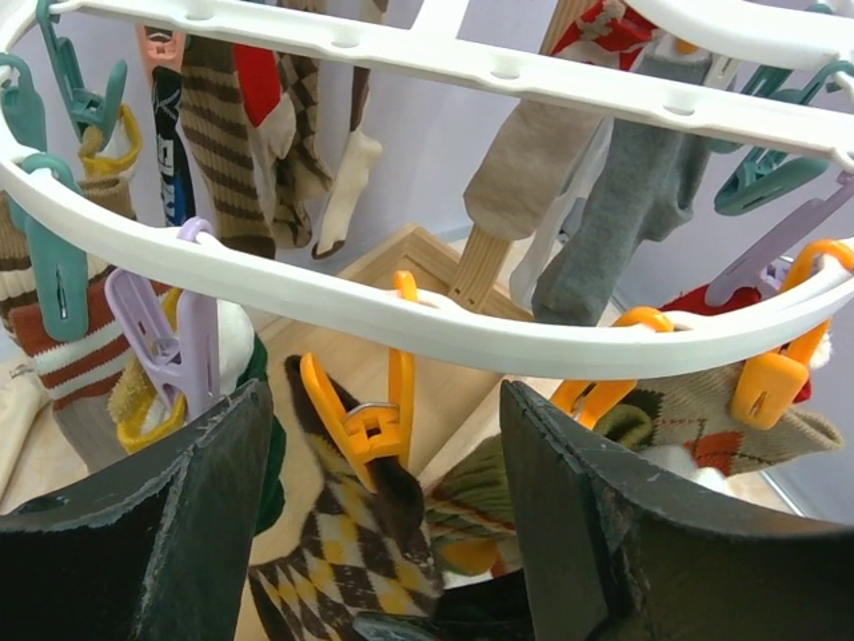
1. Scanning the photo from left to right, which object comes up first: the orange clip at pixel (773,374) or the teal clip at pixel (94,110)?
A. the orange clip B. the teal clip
B. the teal clip
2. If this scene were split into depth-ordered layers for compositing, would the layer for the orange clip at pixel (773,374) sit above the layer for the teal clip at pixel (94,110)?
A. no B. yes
B. yes
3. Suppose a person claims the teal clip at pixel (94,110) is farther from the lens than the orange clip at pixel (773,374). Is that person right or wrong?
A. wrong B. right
B. right
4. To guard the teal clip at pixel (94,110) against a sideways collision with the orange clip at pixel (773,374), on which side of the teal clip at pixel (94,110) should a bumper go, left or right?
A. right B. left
A. right
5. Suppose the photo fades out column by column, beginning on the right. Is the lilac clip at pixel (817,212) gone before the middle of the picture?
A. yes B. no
A. yes
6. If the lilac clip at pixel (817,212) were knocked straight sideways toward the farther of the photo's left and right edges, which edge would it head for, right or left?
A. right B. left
B. left
